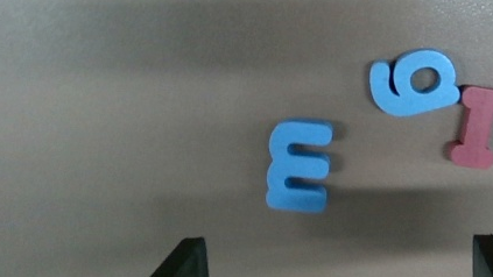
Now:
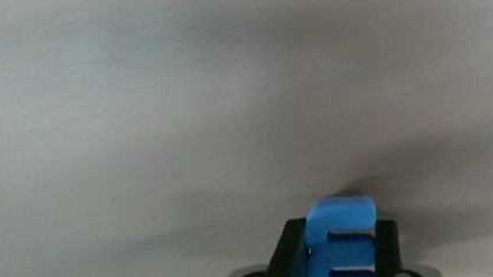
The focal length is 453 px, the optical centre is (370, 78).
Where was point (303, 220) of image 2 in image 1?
on the gripper
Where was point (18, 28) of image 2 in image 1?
out of view
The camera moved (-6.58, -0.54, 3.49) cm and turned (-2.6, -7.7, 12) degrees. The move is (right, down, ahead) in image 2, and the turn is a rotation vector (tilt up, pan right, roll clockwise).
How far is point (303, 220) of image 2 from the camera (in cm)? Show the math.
Match in image 1: it moves with the camera, so can't triangulate
Depth ≈ 15.8 cm
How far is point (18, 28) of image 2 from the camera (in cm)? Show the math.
Match in image 1: out of view, so can't triangulate
Depth ≈ 16.0 cm
